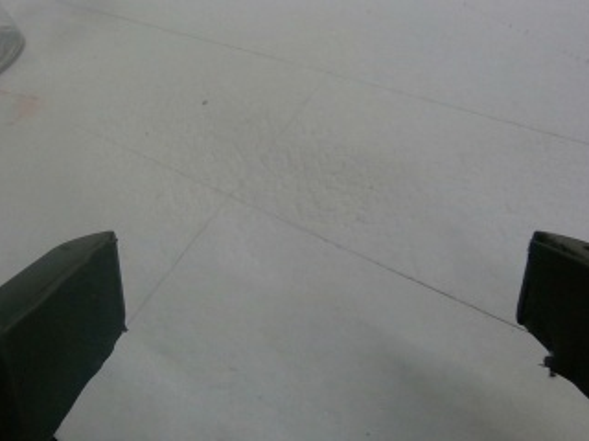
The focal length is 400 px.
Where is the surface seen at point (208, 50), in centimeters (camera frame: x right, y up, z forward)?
(-5.3, 10.5, 24.3)

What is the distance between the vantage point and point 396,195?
172 mm

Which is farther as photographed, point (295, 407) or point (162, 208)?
point (162, 208)

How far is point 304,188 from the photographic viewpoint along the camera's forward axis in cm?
17.9

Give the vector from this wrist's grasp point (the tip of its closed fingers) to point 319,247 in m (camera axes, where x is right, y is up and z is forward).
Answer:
(0.004, -0.004, 0.050)

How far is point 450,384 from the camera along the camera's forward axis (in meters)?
0.131

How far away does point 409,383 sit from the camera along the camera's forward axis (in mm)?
133

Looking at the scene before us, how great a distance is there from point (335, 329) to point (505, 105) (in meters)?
0.137

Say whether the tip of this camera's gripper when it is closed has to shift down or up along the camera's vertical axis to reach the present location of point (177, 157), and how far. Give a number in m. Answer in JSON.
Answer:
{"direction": "up", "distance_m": 0.038}

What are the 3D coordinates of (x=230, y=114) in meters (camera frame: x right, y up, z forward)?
(-0.034, 0.056, 0.210)

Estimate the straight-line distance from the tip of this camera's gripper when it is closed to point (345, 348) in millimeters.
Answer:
49

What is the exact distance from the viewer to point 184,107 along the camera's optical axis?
0.217 metres

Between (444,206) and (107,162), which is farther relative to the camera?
(107,162)

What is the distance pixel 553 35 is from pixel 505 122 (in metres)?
0.072

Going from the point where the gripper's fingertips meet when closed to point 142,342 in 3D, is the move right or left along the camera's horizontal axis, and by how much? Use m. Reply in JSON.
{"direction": "left", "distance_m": 0.063}

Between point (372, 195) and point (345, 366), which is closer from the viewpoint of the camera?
point (345, 366)

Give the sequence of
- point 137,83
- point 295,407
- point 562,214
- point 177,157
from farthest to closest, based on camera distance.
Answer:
1. point 137,83
2. point 177,157
3. point 562,214
4. point 295,407

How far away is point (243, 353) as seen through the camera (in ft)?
0.470

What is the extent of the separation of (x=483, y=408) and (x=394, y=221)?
0.239 feet

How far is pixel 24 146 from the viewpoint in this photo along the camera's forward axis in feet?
0.704

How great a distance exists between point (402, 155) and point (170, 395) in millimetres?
138

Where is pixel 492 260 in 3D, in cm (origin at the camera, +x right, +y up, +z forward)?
(7.5, -1.5, 15.3)

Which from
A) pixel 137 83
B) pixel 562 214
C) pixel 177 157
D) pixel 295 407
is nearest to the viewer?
pixel 295 407

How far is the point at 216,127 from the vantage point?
0.206 metres

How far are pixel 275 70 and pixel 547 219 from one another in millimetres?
154

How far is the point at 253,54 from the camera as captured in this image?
0.775ft

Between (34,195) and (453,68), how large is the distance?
0.224 m
